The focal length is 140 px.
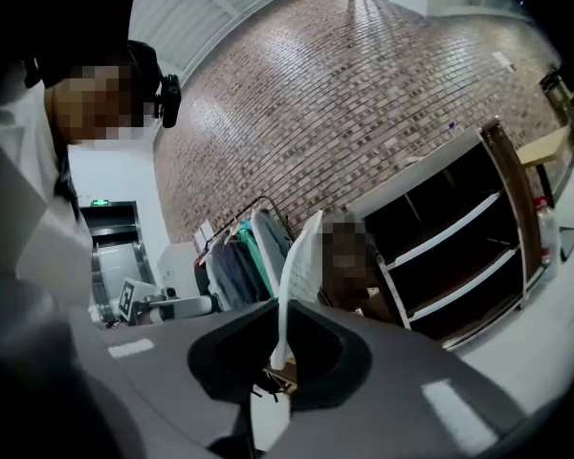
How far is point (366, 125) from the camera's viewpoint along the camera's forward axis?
89.7 cm

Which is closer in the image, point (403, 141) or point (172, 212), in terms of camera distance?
point (403, 141)

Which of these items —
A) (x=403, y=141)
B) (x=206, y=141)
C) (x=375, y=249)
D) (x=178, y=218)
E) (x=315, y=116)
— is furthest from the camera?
(x=178, y=218)

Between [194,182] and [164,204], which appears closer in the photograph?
[194,182]

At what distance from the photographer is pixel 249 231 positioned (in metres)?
0.981

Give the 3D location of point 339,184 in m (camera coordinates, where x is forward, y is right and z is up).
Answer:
(1.053, 0.401, 0.351)

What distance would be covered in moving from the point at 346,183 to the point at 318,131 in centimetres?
51.1

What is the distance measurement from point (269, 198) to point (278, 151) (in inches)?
20.18

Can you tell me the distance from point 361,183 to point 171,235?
3177 millimetres

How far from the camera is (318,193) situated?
113.2 centimetres

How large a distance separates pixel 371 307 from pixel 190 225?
239.3cm

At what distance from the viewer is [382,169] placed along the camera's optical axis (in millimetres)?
900

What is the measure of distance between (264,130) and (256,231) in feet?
3.570

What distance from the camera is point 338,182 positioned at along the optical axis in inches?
41.47

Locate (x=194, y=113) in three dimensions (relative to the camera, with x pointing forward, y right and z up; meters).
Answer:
(1.850, -1.589, 2.009)

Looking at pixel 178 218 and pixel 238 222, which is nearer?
pixel 238 222

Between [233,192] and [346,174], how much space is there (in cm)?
115.9

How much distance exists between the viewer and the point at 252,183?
4.622 feet

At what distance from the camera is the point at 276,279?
81.6 centimetres

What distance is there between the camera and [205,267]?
4.063 ft

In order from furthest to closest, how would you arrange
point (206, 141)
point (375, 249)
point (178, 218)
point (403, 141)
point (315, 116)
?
1. point (178, 218)
2. point (206, 141)
3. point (315, 116)
4. point (403, 141)
5. point (375, 249)

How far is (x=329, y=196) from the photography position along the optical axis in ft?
3.594

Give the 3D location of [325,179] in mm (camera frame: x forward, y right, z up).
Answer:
(1092, 306, 399)
